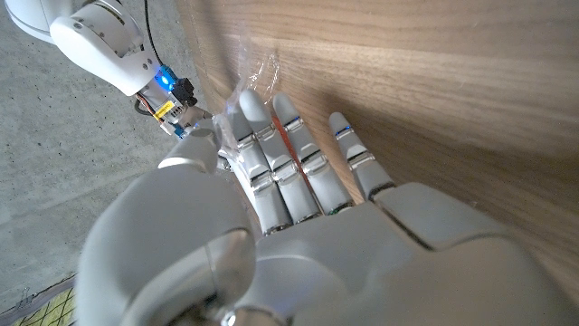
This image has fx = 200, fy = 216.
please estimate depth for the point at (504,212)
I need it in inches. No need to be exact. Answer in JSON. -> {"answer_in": 4}
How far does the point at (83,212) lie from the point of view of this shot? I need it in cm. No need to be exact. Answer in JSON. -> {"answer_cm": 87}
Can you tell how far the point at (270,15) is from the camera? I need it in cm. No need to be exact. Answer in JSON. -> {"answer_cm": 22}
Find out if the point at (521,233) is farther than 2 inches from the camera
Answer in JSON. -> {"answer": true}
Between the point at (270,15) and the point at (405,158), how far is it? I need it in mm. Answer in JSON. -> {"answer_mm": 198}
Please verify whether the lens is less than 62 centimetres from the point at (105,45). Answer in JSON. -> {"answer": true}
